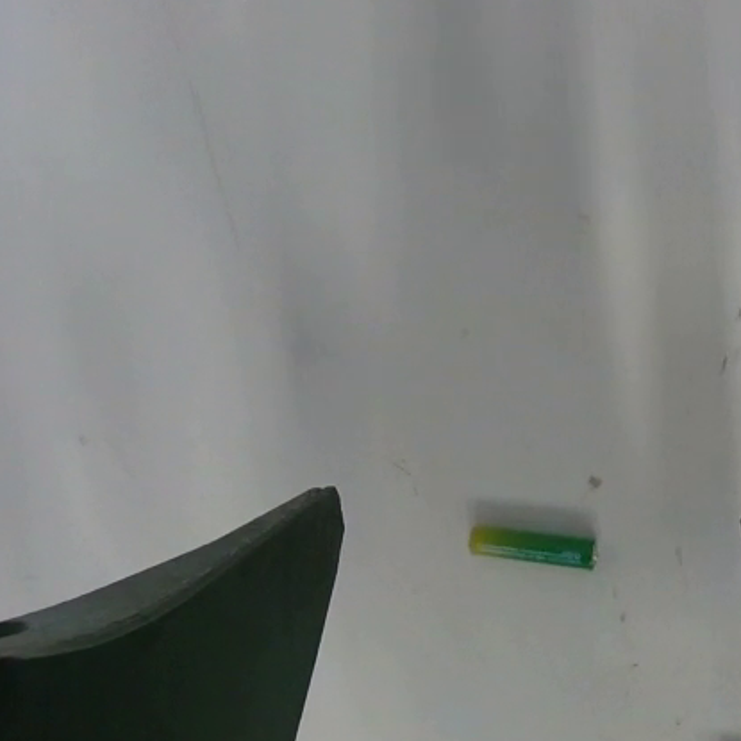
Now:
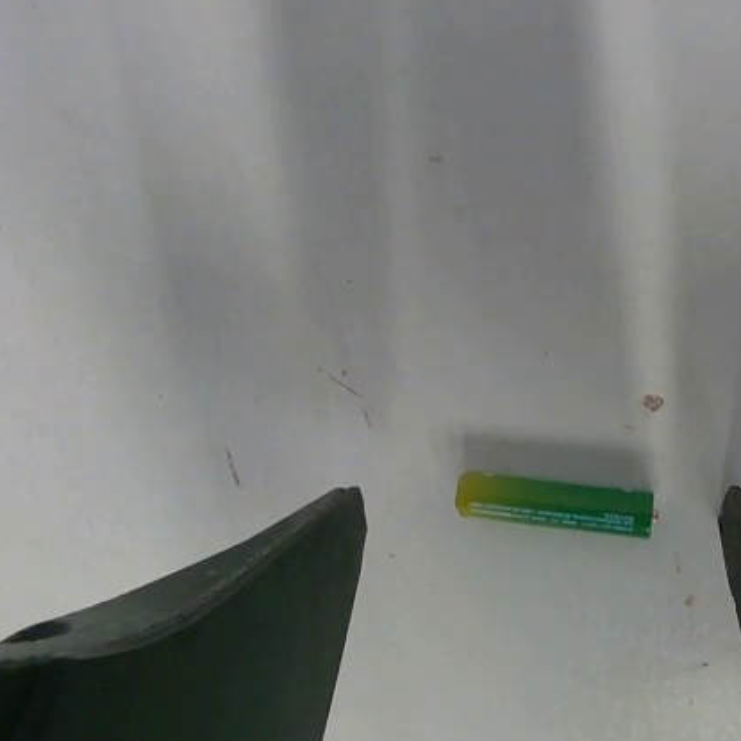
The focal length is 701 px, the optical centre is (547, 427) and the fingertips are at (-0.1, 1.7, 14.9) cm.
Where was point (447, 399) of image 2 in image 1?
[466, 477]
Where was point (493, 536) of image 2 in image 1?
[492, 568]
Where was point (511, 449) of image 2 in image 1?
[505, 511]
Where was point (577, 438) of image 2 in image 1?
[547, 503]
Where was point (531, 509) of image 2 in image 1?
[516, 548]
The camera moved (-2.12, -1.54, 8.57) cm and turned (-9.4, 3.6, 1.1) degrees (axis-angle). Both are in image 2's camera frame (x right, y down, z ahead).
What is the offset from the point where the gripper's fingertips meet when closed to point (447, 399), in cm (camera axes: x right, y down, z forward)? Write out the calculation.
Match in image 1: (466, 477)
Lens distortion: small
Corrected for the turn = (466, 477) rotated by (9.4, -3.6, -1.1) degrees = (421, 364)
Disparity in y = 364 - 399 = -35 px
Pixels from centre = 364 - 427 = -63 px
Depth = (focal length * move down - pixels from centre * move ahead) / disparity = (701 * (-1.54) - (-63) * 8.57) / (-35) = (-1079.54 - (-539.91)) / (-35) = -539.63 / (-35) = 15.4 cm
Right of the camera = (x - centre x) * depth / focal length = (447 - 547) * 15.4 / 701 = -2.2 cm
Down from the camera = (y - centre y) * depth / focal length = (399 - 427) * 15.4 / 701 = -0.6 cm
Offset = (right, down, depth) - fingertips = (-2.2, -0.6, 15.4) - (-0.1, 1.7, 14.9) = (-2.1, -2.3, 0.5) cm
Would the fingertips close on that exact spot? no
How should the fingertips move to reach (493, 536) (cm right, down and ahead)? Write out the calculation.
Match in image 1: (492, 568)
Lens distortion: small
Corrected for the turn = (492, 568) rotated by (9.4, -3.6, -1.1) degrees = (450, 453)
Disparity in y = 453 - 536 = -83 px
Pixels from centre = 453 - 427 = 26 px
Depth = (focal length * move down - pixels from centre * move ahead) / disparity = (701 * (-1.54) - 26 * 8.57) / (-83) = (-1079.54 - 222.82) / (-83) = -1302.36 / (-83) = 15.7 cm
Right of the camera = (x - centre x) * depth / focal length = (493 - 547) * 15.7 / 701 = -1.2 cm
Down from the camera = (y - centre y) * depth / focal length = (536 - 427) * 15.7 / 701 = 2.4 cm
Offset = (right, down, depth) - fingertips = (-1.2, 2.4, 15.7) - (-0.1, 1.7, 14.9) = (-1.1, 0.7, 0.8) cm
Would the fingertips close on that exact spot? maybe
